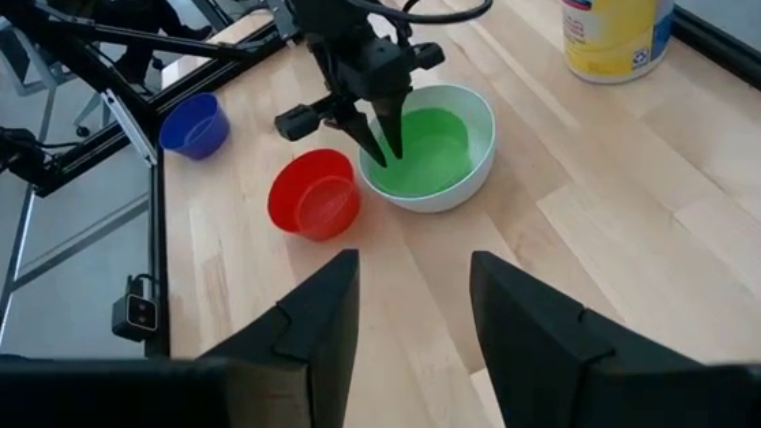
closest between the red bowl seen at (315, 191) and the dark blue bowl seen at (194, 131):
the red bowl
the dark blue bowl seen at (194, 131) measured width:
105 mm
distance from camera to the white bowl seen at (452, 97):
524 mm
